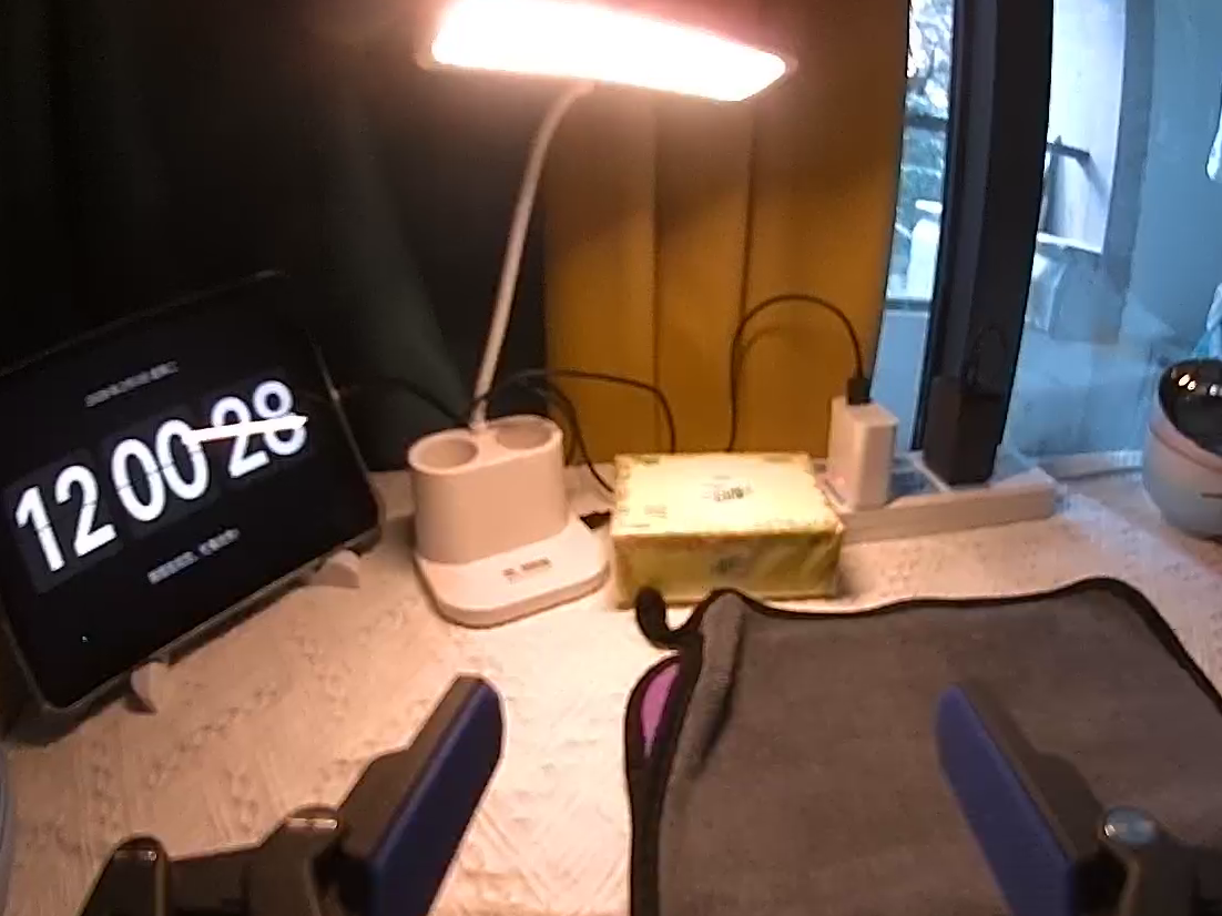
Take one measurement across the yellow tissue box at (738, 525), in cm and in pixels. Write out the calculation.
True span ≈ 11.8 cm
Endpoints: (612, 531), (839, 521)
Apparent span = √((839 - 612)² + (531 - 521)²) = 227 px
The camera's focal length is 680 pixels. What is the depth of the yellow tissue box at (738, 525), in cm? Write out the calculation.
Depth = focal length × true span / apparent span = 680 × 11.8 / 227 = 35.3 cm
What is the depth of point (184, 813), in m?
0.207
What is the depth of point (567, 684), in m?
0.310
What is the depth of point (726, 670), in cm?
29.0
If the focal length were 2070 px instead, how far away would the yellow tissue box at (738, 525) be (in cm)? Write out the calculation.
Depth = focal length × true span / apparent span = 2070 × 11.8 / 227 = 107.6 cm
